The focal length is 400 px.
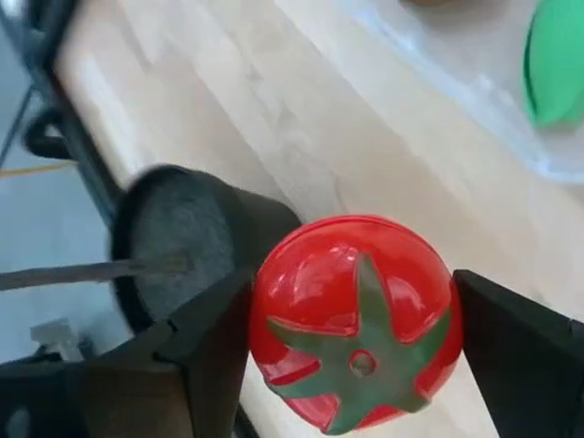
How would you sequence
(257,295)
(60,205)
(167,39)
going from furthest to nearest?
1. (60,205)
2. (167,39)
3. (257,295)

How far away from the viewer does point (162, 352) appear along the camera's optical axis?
2.58 inches

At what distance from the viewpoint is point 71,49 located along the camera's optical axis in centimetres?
49.4

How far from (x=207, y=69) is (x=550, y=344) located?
1.155 ft

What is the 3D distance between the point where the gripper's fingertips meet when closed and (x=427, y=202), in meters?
0.154

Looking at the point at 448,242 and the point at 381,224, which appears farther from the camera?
the point at 448,242

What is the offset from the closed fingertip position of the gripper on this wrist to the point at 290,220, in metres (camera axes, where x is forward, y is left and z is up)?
(0.181, 0.020, 0.019)

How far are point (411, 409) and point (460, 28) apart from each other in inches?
8.82

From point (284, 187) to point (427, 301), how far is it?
0.235m

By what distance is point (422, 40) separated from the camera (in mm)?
241

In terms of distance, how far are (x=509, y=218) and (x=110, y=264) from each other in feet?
0.737

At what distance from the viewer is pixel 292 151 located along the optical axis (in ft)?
1.000

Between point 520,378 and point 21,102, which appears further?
point 21,102

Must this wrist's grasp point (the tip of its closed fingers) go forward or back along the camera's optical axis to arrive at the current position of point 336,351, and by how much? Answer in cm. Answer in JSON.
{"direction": "back", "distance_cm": 2.6}

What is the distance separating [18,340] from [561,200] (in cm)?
330.7

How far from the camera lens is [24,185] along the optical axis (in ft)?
8.505

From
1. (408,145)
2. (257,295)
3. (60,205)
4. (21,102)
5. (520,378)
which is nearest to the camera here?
(520,378)

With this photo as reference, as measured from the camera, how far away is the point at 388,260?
86 millimetres

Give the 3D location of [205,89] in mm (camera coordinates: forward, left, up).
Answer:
(360, 77, 115)

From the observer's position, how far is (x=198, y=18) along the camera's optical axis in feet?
1.185

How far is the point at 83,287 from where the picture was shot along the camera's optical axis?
2211mm

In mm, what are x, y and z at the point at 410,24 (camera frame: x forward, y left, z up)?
(246, -76, 124)

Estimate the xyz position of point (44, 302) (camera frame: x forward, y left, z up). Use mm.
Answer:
(2503, 1496, -507)

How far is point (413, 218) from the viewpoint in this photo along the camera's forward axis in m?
0.250

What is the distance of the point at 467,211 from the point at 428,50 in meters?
0.103

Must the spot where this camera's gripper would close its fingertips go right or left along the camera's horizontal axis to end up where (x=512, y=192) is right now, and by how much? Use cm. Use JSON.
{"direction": "right", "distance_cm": 10.6}

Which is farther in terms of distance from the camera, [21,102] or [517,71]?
[21,102]
